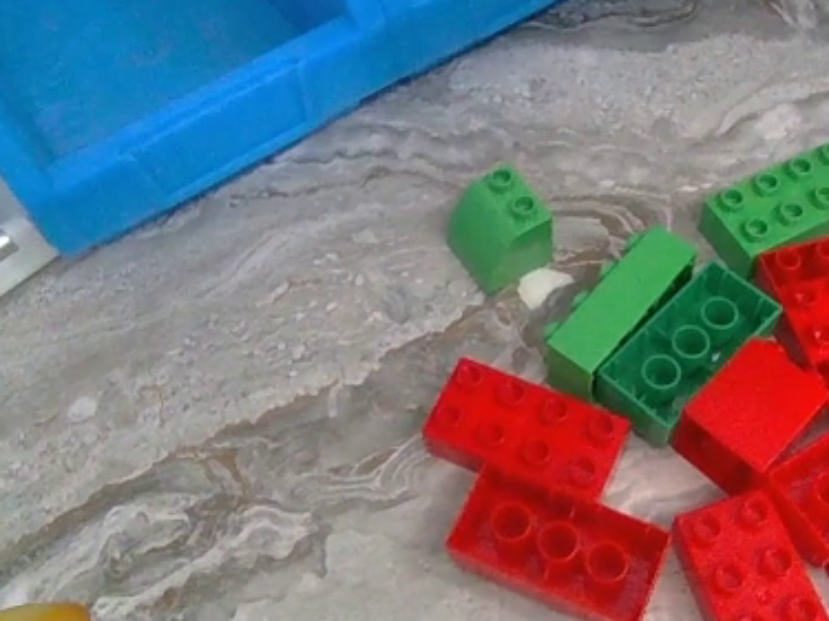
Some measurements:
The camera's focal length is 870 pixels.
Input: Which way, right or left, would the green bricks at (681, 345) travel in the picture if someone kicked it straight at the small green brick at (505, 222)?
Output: left
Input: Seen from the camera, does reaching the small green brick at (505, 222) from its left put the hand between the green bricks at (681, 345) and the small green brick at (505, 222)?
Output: no
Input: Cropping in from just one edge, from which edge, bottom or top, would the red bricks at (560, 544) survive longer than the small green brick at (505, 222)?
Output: top
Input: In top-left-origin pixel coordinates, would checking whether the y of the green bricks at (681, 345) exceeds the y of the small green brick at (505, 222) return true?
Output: yes
